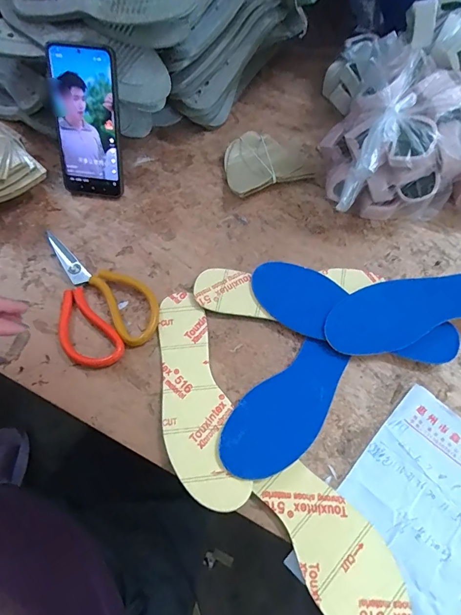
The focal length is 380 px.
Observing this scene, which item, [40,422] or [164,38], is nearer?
[164,38]

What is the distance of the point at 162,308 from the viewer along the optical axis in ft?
1.371

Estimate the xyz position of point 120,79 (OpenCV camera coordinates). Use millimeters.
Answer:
(-129, -267, 440)

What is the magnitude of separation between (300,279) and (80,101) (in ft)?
1.064

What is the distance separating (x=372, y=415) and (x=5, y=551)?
0.375m

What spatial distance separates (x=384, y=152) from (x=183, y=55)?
0.879ft

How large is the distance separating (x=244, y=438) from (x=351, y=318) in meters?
0.167

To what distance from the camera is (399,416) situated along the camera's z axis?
1.209ft

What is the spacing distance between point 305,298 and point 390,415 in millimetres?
144

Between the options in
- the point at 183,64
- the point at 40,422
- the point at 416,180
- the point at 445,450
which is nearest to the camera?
the point at 445,450

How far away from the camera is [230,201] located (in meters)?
0.493

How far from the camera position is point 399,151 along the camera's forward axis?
0.385m

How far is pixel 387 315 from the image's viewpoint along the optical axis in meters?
0.396

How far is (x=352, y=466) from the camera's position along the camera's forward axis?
1.144ft

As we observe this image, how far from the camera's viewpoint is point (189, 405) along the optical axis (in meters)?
0.367

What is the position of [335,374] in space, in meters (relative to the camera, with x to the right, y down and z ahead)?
(0.108, 0.068, 0.385)

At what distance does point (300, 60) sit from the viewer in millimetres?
621

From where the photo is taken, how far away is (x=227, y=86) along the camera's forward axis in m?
0.513

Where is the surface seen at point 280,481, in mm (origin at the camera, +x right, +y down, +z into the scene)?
(45, 156, 336)

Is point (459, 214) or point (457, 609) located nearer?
point (457, 609)

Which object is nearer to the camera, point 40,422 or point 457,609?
point 457,609

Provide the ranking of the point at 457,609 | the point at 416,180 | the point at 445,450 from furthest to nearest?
1. the point at 416,180
2. the point at 445,450
3. the point at 457,609

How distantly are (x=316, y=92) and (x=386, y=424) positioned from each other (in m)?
0.500
